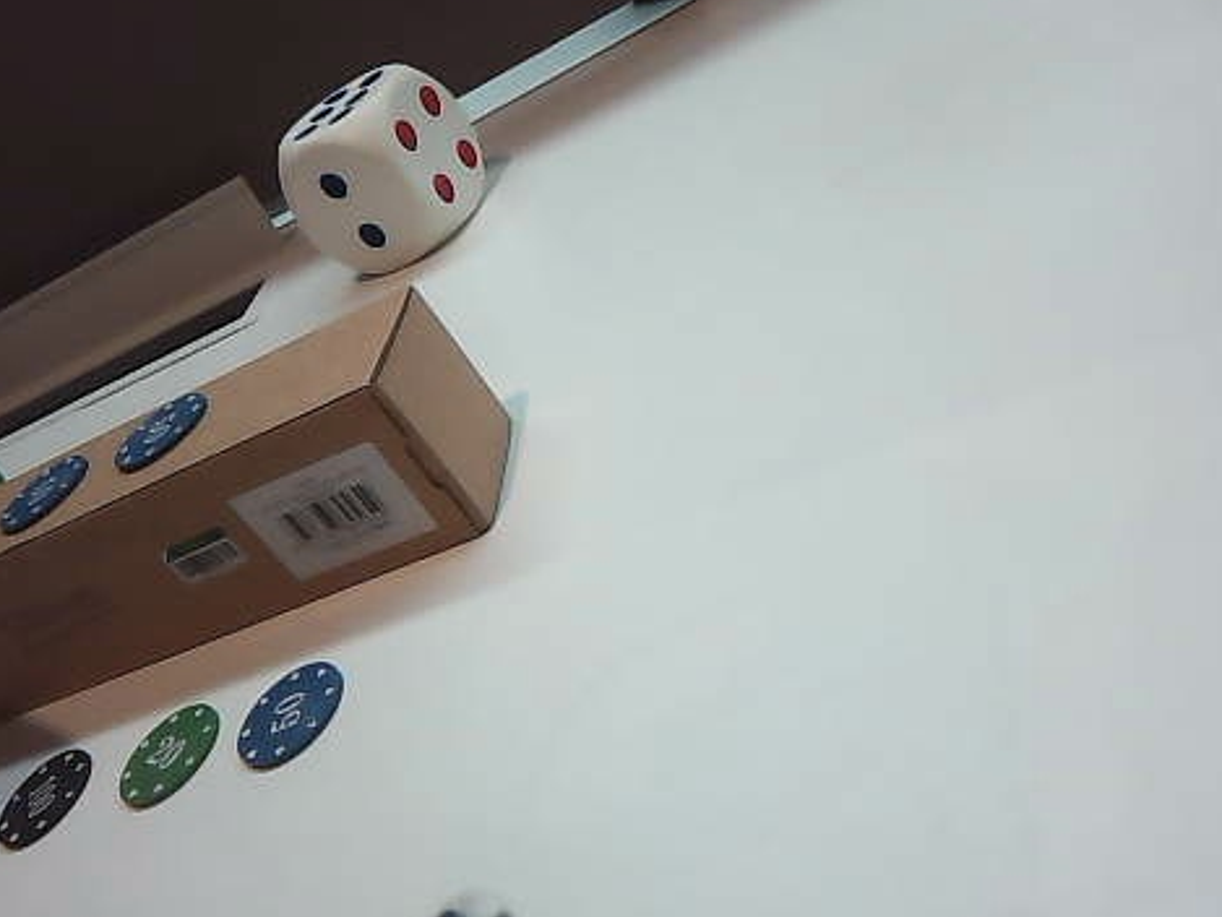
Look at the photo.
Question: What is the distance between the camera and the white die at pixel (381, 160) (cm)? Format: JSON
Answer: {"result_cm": 60.2}

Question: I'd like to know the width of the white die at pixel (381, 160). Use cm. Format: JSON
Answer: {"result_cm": 10.8}

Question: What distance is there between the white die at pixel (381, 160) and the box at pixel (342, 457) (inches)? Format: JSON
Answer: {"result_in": 10.5}

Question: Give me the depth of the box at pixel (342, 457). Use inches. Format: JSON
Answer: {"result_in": 15.0}

